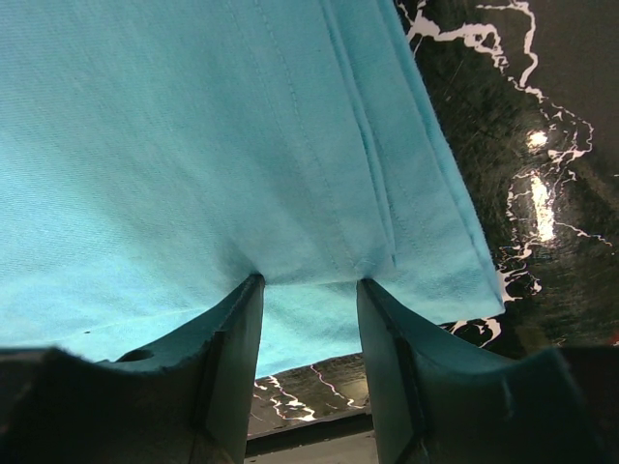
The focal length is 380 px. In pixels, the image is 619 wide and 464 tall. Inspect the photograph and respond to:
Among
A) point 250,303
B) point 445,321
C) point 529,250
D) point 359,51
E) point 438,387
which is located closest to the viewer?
point 438,387

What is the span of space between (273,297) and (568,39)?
0.410ft

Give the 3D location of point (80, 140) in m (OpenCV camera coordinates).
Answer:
(-0.062, -0.026, 0.101)

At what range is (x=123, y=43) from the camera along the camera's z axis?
0.084 meters

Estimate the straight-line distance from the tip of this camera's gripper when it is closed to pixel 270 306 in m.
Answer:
0.022

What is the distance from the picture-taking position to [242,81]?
90 mm

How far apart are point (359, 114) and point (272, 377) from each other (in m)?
0.164

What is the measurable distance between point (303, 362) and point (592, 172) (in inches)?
5.92

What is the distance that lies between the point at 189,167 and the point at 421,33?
70 millimetres

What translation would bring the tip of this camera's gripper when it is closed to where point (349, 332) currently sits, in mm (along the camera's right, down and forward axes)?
(19, 26, 28)

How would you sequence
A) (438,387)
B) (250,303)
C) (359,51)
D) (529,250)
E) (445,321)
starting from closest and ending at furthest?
(438,387), (359,51), (250,303), (529,250), (445,321)

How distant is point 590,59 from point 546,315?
0.130 metres

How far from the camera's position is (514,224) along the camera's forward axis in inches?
5.42

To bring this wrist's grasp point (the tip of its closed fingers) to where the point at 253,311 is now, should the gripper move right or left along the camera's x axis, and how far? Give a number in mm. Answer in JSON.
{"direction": "left", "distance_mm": 18}

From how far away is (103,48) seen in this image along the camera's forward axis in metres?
0.085

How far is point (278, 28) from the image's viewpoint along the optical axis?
0.274 ft

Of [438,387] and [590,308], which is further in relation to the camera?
[590,308]

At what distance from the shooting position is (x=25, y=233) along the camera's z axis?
12.2 centimetres

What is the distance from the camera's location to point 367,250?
135mm

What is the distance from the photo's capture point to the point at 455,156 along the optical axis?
115mm

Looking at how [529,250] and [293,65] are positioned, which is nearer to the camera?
[293,65]

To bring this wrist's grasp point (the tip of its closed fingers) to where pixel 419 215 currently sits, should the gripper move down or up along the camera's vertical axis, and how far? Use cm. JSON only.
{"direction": "up", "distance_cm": 2.6}

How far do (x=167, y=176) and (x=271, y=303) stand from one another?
7.1 cm

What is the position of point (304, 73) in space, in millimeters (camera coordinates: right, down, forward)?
(-2, -39, 90)

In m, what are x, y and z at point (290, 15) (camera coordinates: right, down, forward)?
(-0.005, -0.048, 0.082)

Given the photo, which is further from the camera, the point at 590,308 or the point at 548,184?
the point at 590,308

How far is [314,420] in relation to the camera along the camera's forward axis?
267mm
